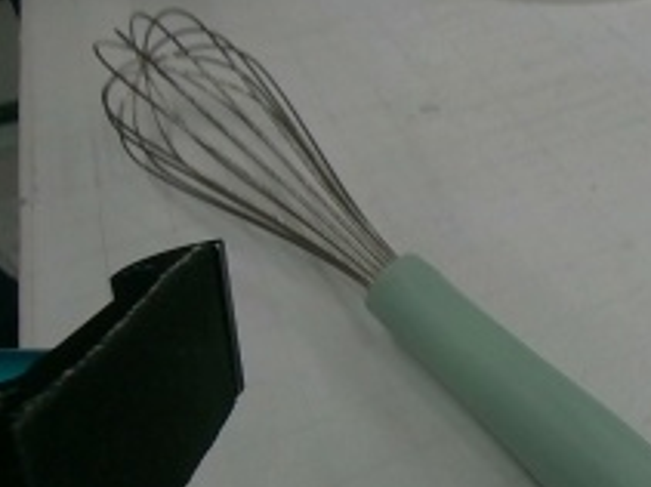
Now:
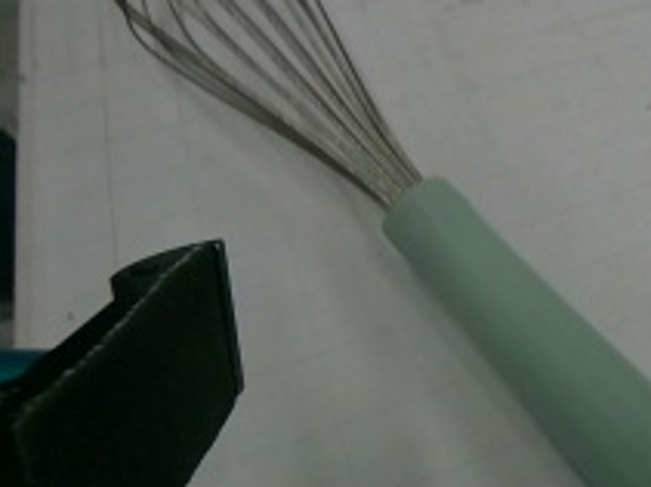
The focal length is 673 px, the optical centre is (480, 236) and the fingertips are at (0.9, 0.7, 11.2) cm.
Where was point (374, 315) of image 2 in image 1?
[362, 384]
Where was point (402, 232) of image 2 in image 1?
[383, 303]
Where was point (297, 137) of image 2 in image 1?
[284, 231]
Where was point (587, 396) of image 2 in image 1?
[559, 429]
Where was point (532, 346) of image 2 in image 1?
[506, 392]
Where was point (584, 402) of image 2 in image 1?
[557, 435]
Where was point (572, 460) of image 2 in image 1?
out of view
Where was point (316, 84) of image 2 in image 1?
[299, 186]
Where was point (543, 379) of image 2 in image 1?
[519, 419]
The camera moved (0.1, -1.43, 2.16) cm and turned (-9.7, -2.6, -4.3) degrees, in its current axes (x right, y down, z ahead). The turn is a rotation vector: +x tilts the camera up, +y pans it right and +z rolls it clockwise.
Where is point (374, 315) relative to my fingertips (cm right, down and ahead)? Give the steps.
In image 1: (362, 384)
Lens distortion: small
Without the rotation = (362, 384) rotated by (9.7, 2.6, 4.3) degrees = (389, 259)
Parallax in y = 259 - 315 = -56 px
Pixels from centre = 259 - 236 = 23 px
Depth = (focal length × move down - pixels from centre × move ahead) / parallax = (673 × (-1.43) - 23 × 2.16) / (-56) = (-962.39 - 49.68) / (-56) = -1012.07 / (-56) = 18.1 cm
Right of the camera = (x - centre x) × depth / focal length = (374 - 480) × 18.1 / 673 = -2.9 cm
Down from the camera = (y - centre y) × depth / focal length = (315 - 236) × 18.1 / 673 = 2.1 cm
Offset = (right, down, depth) - fingertips = (-2.9, 2.1, 18.1) - (0.9, 0.7, 11.2) = (-3.8, 1.4, 6.9) cm
Would closing now pinch that exact spot? no
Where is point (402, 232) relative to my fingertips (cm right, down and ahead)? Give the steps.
In image 1: (383, 303)
Lens distortion: small
Without the rotation = (383, 303) rotated by (9.7, 2.6, 4.3) degrees = (414, 183)
Parallax in y = 183 - 232 = -49 px
Pixels from centre = 183 - 236 = -53 px
Depth = (focal length × move down - pixels from centre × move ahead) / parallax = (673 × (-1.43) - (-53) × 2.16) / (-49) = (-962.39 - (-114.48)) / (-49) = -847.91 / (-49) = 17.3 cm
Right of the camera = (x - centre x) × depth / focal length = (402 - 480) × 17.3 / 673 = -2.0 cm
Down from the camera = (y - centre y) × depth / focal length = (232 - 236) × 17.3 / 673 = -0.1 cm
Offset = (right, down, depth) - fingertips = (-2.0, -0.1, 17.3) - (0.9, 0.7, 11.2) = (-2.9, -0.8, 6.1) cm
Would closing now pinch that exact spot? no
